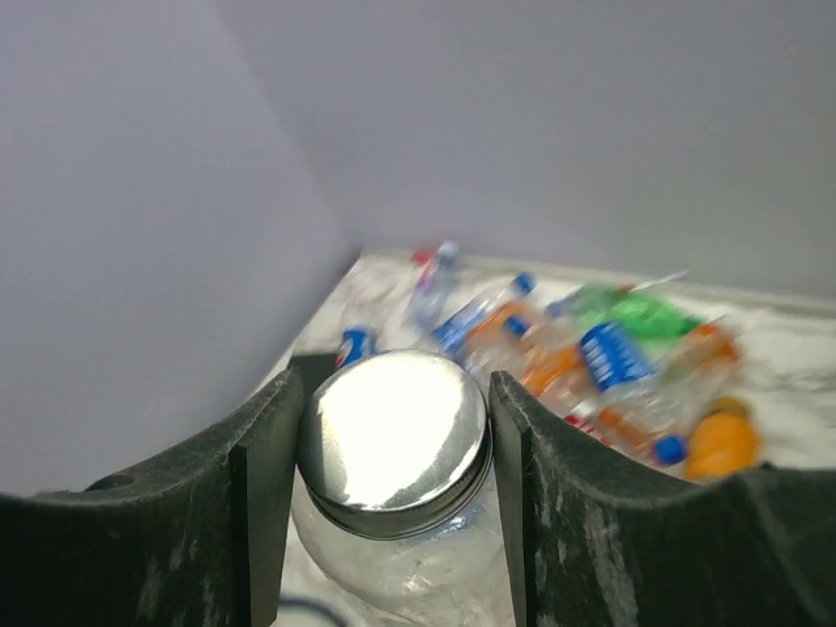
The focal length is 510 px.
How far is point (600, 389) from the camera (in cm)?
58.2
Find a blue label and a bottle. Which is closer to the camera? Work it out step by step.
Blue label: pixel (617, 362), depth ≈ 56.3 cm
Bottle: pixel (451, 333), depth ≈ 72.0 cm
Depths: 56.3 < 72.0
Closer: blue label
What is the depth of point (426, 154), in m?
0.785
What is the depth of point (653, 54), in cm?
52.6
